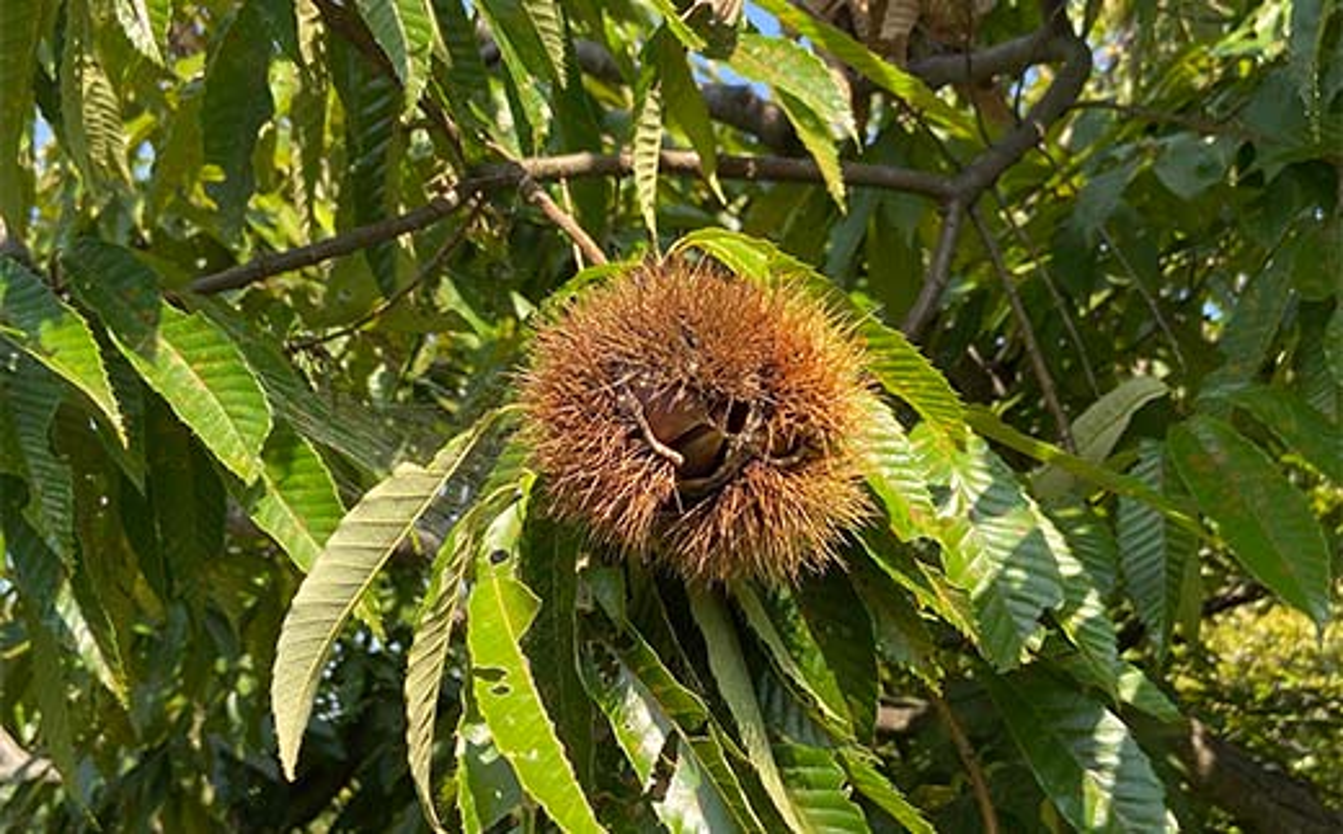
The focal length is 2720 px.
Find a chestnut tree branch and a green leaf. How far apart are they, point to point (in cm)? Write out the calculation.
Chestnut tree branch: at (553, 171), depth ≈ 86.1 cm
Green leaf: at (352, 582), depth ≈ 63.8 cm
Difference in the image plane ≈ 12.2 cm
Depth difference = 86.1 − 63.8 = 22.3 cm
Distance = √(difference in the image plane² + depth difference²) = √(12.2² + 22.3²) = 25.4 cm
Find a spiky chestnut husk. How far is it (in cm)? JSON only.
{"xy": [701, 422], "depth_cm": 66.2}
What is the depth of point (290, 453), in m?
0.73
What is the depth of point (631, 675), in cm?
65.1
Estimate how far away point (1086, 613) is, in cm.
71.8
